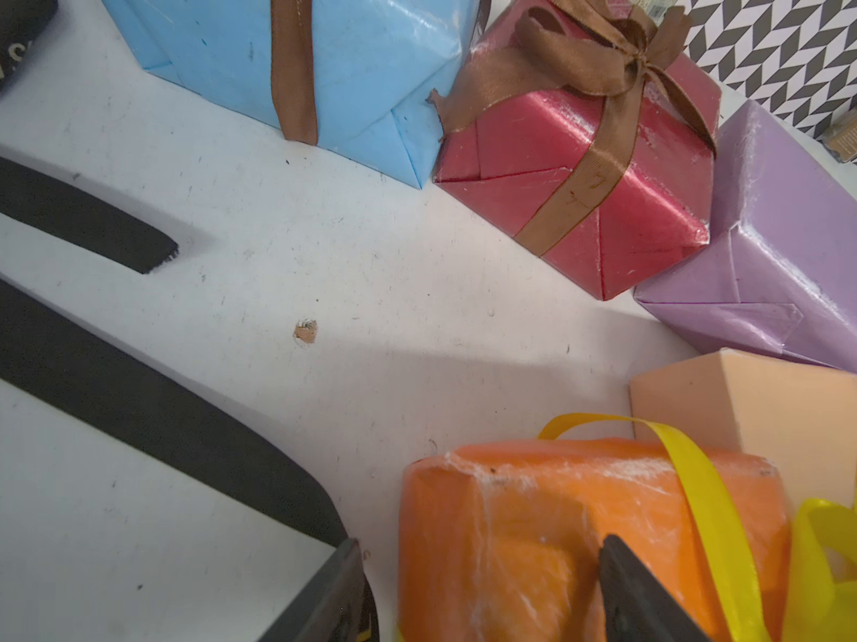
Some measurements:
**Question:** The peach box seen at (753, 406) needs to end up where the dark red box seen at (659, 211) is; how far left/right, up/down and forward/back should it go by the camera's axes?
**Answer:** Left by 0.047m, then up by 0.088m, then back by 0.003m

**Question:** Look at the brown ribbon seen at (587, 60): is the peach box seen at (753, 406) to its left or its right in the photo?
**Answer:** Right

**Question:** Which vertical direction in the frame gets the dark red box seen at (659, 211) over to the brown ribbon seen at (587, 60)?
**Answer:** Up

